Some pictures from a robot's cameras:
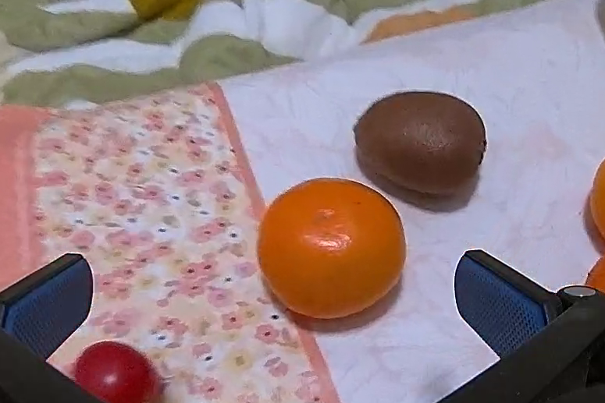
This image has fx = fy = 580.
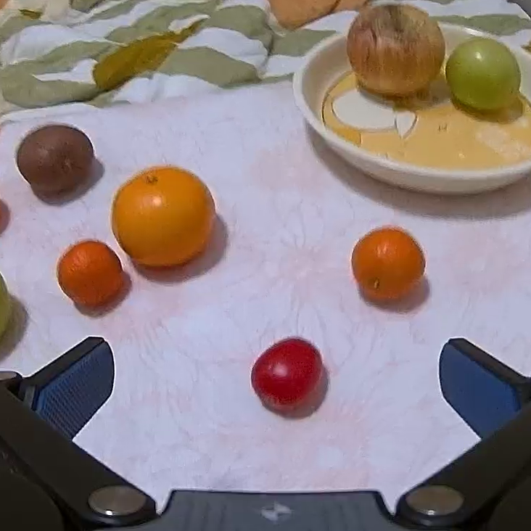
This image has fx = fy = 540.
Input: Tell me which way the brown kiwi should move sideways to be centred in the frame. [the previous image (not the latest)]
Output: Left.
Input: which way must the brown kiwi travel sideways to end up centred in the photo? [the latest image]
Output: Right.
